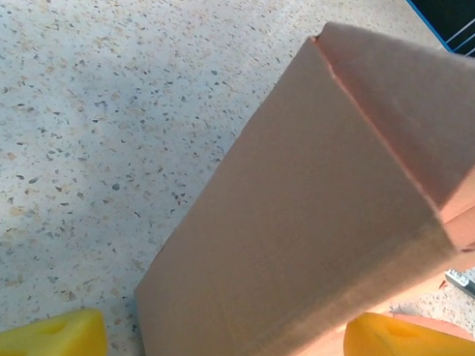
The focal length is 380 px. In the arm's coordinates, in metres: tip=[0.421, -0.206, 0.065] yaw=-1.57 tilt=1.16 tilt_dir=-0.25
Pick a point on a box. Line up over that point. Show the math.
Box: at (338, 204)
Spot straight below the gripper: (223, 330)
Error right in the image ≈ -0.004 m
Error up in the image ≈ 0.010 m
Image right, in the arm's axes = (cos(yaw), sin(yaw)) = (cos(-1.57), sin(-1.57)) = (0.001, -1.000)
Image up, in the arm's axes = (-sin(yaw), cos(yaw)) = (1.000, 0.001)
Move = error right * image right + error up * image up = -0.004 * (0.001, -1.000) + 0.010 * (1.000, 0.001) = (0.010, 0.004) m
Goal = tip + move = (0.421, -0.206) + (0.010, 0.004) = (0.431, -0.202) m
Length of the move = sqrt(0.010^2 + 0.004^2) = 0.011 m
Lined up to begin with (within 0.02 m)? 0.011 < 0.02, so yes
